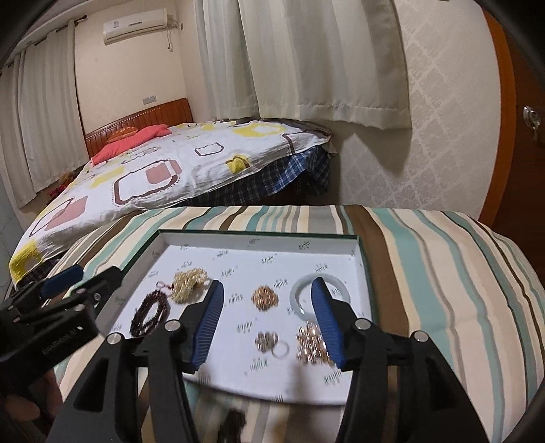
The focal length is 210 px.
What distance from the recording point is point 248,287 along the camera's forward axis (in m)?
0.260

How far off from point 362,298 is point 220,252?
0.705 ft

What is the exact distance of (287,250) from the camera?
30.0cm

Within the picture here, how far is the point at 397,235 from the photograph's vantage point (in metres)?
0.287

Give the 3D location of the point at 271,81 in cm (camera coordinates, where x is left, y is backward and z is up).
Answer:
(-2.7, -85.4, 76.8)

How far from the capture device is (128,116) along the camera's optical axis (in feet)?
5.863

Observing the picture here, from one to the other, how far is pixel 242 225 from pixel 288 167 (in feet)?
1.657

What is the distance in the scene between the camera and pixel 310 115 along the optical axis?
0.757 metres

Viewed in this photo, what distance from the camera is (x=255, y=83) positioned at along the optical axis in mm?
983

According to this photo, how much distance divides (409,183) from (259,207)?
1.963 ft

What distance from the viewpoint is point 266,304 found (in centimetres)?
23.2

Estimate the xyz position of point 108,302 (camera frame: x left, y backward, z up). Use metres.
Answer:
(0.220, -0.219, -0.096)

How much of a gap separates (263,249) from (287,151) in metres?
0.588

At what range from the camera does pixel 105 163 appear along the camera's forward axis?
1.291m

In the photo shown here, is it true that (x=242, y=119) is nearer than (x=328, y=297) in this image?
No

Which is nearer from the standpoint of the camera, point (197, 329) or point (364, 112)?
point (197, 329)
